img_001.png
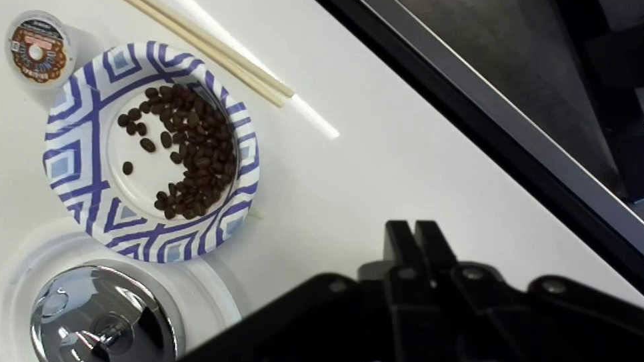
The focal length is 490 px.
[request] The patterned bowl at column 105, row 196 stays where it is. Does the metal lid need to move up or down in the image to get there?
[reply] up
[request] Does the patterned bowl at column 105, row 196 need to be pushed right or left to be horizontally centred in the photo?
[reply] right
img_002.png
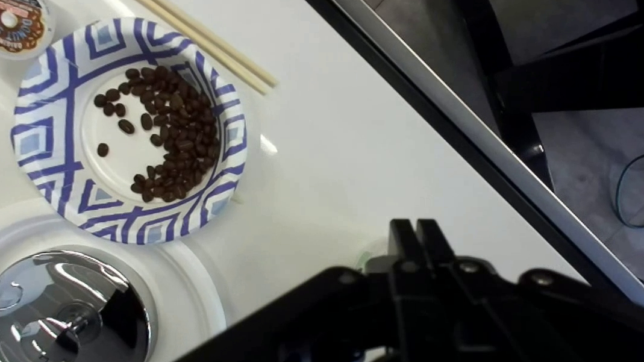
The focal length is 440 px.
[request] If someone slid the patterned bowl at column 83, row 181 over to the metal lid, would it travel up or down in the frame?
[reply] down
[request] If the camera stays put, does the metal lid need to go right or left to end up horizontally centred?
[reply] right
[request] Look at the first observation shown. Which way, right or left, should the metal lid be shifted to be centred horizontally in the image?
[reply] right
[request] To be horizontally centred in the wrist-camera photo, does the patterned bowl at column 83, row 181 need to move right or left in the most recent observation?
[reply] right
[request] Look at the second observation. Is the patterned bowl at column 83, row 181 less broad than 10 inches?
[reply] Yes.
